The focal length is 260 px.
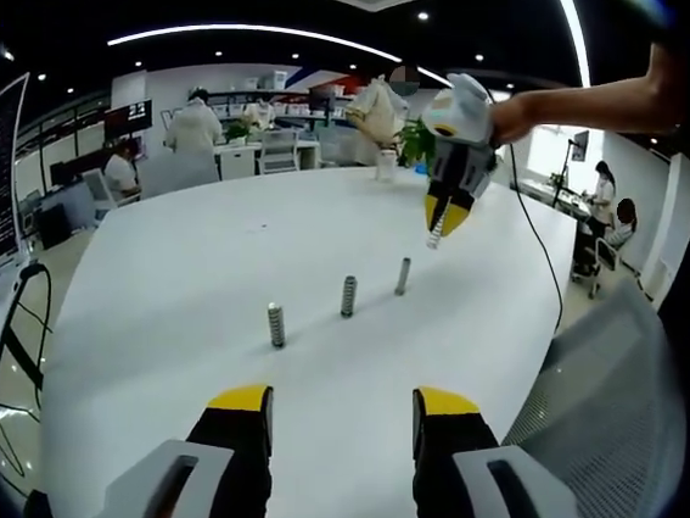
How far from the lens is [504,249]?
0.585 meters

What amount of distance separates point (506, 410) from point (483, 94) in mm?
341

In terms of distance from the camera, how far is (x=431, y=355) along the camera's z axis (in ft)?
0.922

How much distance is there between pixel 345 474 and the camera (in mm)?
156

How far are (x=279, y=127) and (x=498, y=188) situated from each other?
477.1 cm

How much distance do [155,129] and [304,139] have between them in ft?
11.978

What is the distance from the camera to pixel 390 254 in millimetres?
502

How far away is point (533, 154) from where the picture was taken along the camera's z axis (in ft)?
13.461

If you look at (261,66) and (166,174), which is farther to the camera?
(261,66)

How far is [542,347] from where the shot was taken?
0.930 feet

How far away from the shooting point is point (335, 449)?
0.581 feet

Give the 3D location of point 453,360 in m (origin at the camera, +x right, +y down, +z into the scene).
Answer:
(0.131, 0.120, 0.273)

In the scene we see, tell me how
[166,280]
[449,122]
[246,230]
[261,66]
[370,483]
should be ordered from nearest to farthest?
1. [370,483]
2. [449,122]
3. [166,280]
4. [246,230]
5. [261,66]

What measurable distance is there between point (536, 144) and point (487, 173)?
5.929m

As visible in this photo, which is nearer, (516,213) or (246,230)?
(246,230)

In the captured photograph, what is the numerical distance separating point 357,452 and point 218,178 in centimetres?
141.7

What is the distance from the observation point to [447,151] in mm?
300

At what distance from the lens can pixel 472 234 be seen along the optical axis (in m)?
0.651

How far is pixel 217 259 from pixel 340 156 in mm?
2495

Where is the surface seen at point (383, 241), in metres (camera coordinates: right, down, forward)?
(0.084, -0.037, 0.549)

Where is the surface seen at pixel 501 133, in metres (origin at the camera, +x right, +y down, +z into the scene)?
(0.197, -0.162, 0.254)

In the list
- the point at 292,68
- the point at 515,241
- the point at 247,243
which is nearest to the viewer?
the point at 247,243

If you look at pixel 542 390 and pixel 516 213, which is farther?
pixel 516 213
